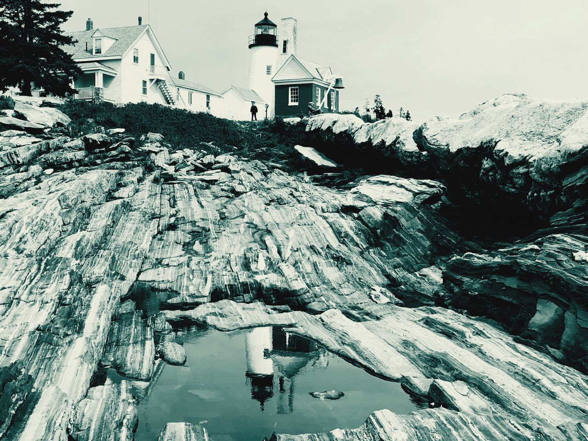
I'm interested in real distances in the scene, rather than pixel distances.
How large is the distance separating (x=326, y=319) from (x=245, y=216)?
6521 mm

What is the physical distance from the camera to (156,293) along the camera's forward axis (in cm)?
1463

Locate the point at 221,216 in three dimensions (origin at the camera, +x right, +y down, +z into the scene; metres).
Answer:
(-2.64, -0.14, 18.69)

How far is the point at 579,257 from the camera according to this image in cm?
1112

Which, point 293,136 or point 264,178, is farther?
point 293,136

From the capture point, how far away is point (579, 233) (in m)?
12.1

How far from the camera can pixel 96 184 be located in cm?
1875

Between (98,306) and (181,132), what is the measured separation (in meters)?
19.4

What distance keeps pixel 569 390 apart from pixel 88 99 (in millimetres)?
39823

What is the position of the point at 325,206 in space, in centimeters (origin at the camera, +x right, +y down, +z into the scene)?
(120, -52, 1959)

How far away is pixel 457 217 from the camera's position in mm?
18234

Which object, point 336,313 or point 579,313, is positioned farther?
point 336,313

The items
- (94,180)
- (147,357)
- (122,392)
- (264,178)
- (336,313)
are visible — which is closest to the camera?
(122,392)

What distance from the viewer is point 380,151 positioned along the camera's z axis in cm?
2255

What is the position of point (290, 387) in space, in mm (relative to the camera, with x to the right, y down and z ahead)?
(-81, 3469, 10695)

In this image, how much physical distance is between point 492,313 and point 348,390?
4590 mm

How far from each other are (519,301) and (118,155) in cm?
1738

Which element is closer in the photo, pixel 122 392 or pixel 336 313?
pixel 122 392

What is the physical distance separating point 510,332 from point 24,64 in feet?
106

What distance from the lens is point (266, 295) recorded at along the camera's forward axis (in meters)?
14.9

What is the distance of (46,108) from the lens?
93.5 ft

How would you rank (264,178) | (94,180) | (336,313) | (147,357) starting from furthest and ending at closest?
(264,178)
(94,180)
(336,313)
(147,357)

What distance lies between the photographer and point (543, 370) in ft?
32.3
